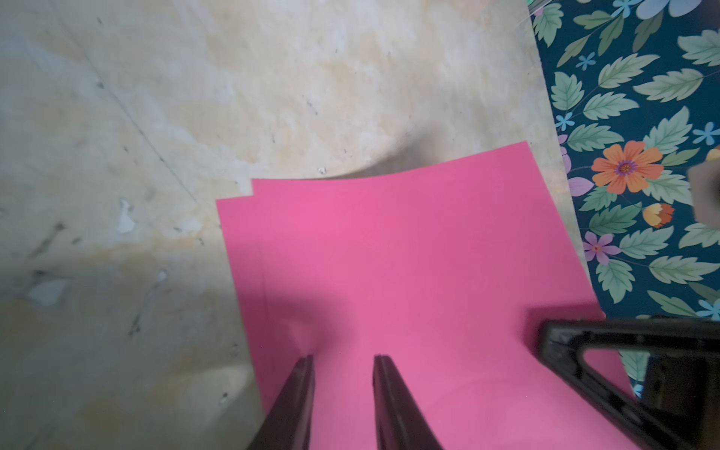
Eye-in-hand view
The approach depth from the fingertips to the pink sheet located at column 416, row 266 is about 4.3 centimeters.
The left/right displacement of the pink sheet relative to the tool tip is 3.5 centimeters to the right.
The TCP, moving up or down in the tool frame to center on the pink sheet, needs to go 1.3 centimeters up.
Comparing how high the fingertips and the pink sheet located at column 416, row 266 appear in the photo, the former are lower.
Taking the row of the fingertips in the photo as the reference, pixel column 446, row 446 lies below it.
